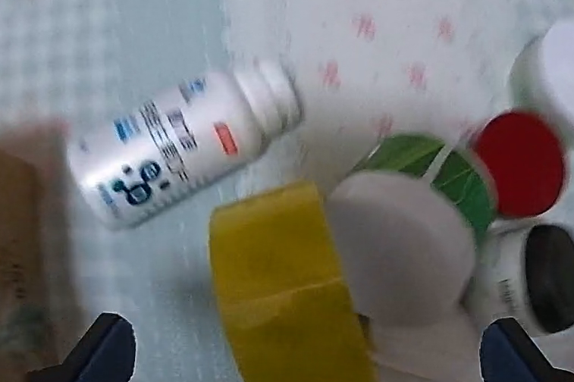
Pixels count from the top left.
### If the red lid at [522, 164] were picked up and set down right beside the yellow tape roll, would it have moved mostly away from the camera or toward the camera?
toward the camera

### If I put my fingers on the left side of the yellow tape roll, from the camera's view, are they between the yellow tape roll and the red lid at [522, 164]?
no

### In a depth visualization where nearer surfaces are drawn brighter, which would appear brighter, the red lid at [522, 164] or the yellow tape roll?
the yellow tape roll

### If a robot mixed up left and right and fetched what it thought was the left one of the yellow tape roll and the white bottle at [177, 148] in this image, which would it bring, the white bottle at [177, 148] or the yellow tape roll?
the yellow tape roll

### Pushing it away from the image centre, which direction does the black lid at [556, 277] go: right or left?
right

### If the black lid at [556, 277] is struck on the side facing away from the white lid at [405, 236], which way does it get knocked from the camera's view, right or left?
left

